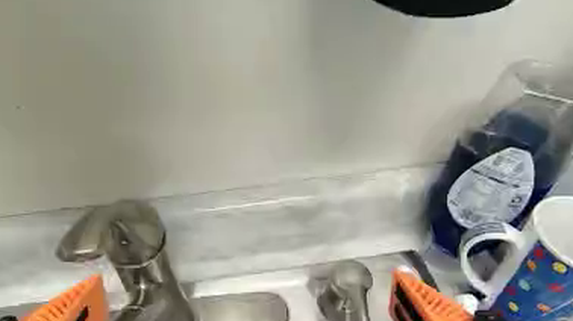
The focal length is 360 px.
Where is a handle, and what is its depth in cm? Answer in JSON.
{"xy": [488, 232], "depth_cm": 32.2}
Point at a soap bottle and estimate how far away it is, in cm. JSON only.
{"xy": [531, 123], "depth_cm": 29.4}
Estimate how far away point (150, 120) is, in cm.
32.4
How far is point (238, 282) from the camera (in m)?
0.43
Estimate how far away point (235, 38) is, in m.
0.28
